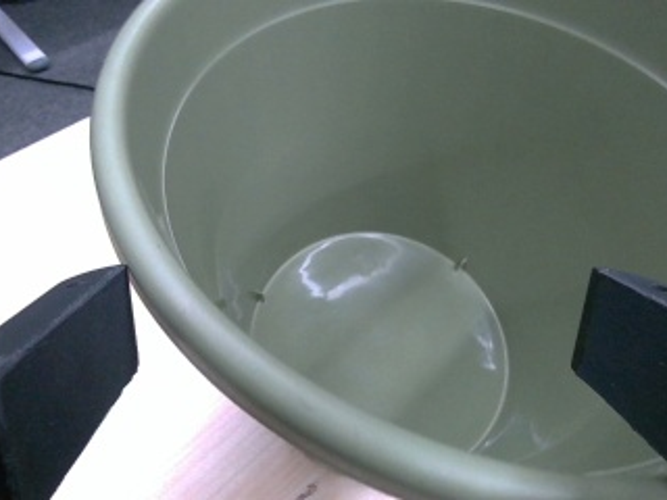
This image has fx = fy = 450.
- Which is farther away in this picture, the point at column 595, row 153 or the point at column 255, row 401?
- Seen from the camera, of the point at column 595, row 153 and the point at column 255, row 401 the further one is the point at column 595, row 153.
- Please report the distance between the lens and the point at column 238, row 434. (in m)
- The distance between the lens and the point at column 238, row 434 is 0.256 m.
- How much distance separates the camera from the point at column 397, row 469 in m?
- The camera is separated from the point at column 397, row 469 by 0.072 m.
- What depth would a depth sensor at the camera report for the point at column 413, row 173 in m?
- In camera coordinates, the point at column 413, row 173 has a depth of 0.221 m.
